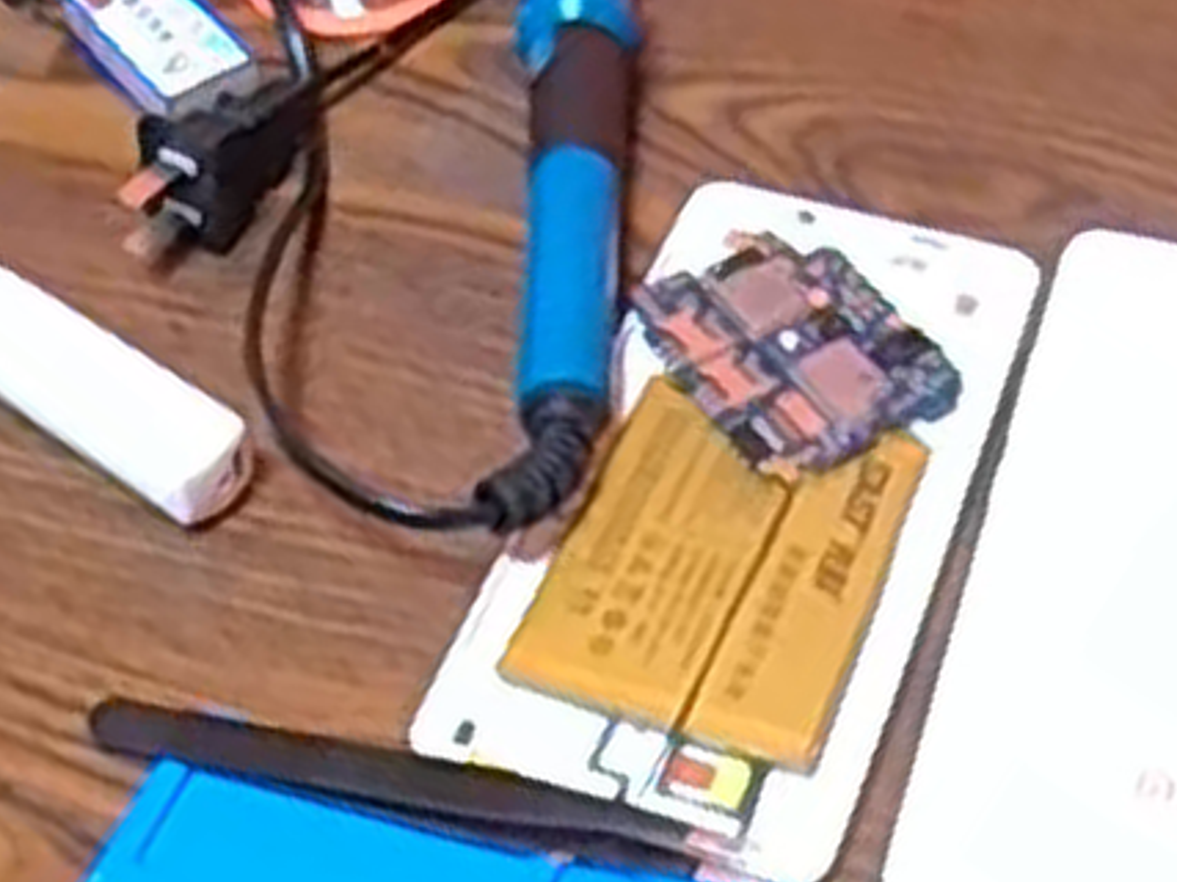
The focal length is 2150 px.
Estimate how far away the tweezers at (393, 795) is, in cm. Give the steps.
Edges: (87, 714), (698, 852)
Physical size parallel to the image plane ≈ 10.1 cm
Size in the image = √((698 - 87)² + (852 - 714)²) = 626 px
Distance = focal length × physical size / size in the image = 2150 × 10.1 / 626 = 34.7 cm
